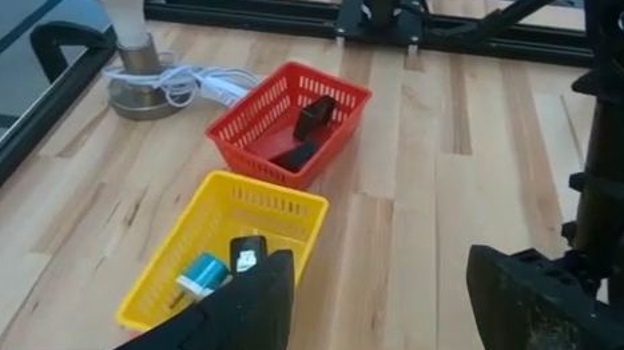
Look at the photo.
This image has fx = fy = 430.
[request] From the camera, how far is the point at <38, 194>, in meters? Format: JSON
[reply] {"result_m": 0.46}
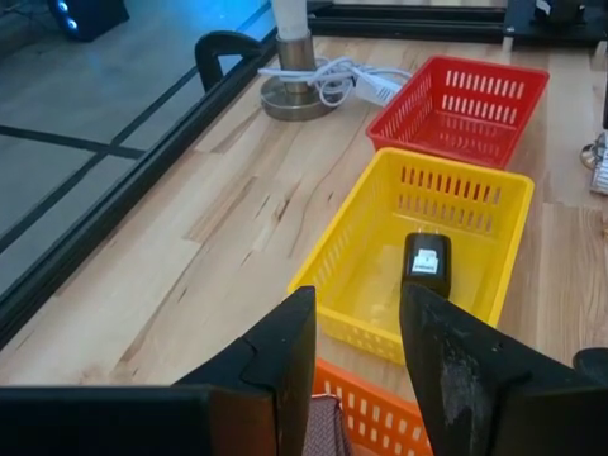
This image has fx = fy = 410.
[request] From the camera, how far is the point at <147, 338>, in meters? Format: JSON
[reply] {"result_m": 0.30}
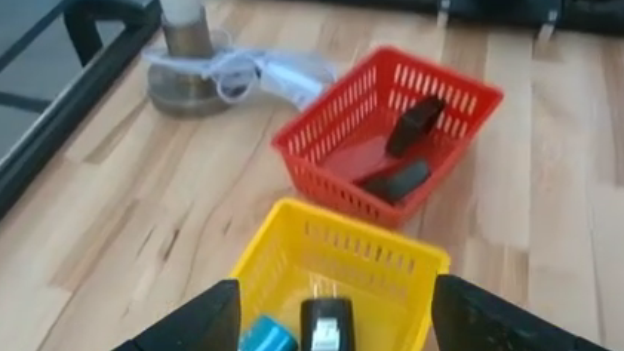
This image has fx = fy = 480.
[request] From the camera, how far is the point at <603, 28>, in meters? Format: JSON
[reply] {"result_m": 0.51}
